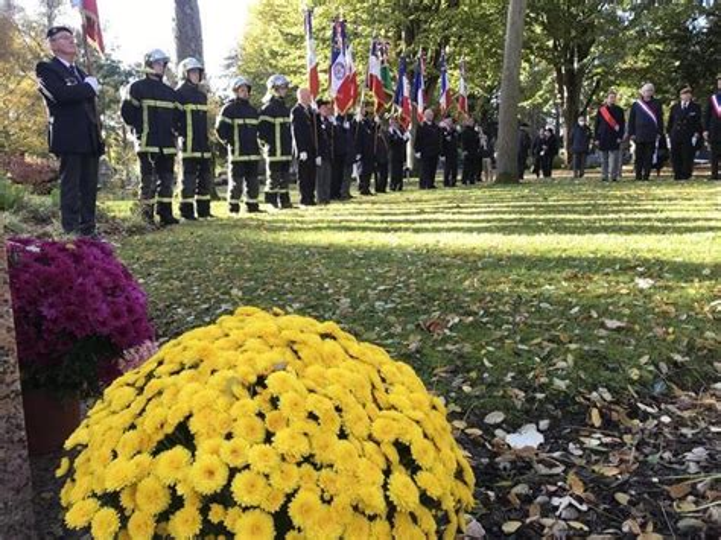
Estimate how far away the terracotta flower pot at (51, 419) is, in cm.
332.0
